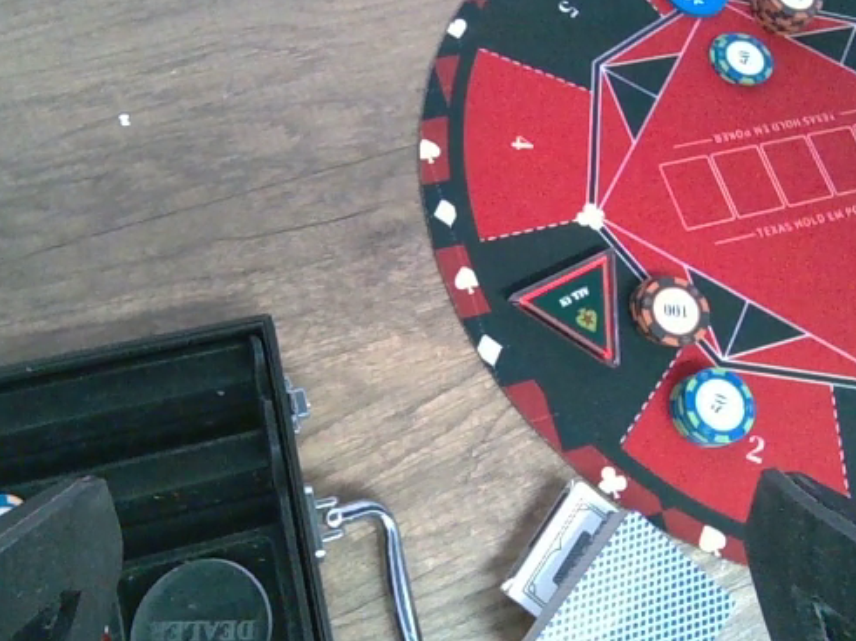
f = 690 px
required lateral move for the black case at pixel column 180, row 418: left
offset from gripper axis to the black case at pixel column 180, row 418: 124 mm left, then 139 mm down
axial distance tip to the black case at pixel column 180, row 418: 204 mm
